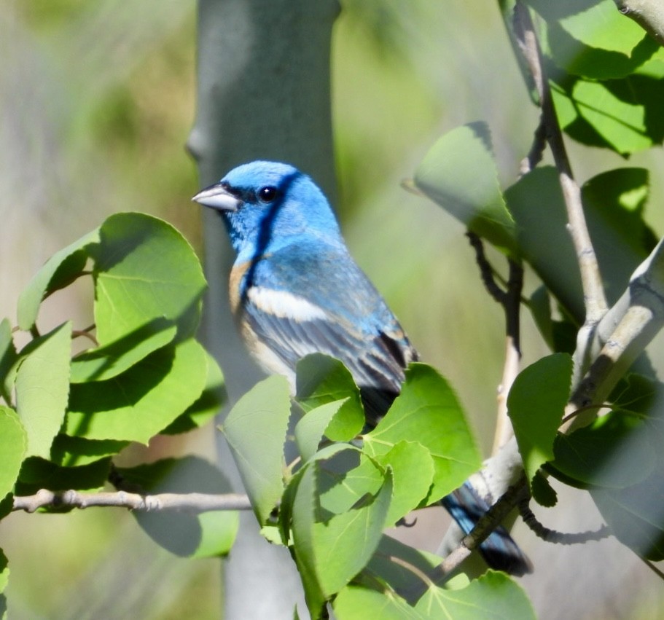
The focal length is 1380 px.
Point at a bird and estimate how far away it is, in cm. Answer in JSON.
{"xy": [320, 306], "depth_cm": 36.8}
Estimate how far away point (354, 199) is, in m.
0.44
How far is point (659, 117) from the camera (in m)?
0.30
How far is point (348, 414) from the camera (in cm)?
23.9
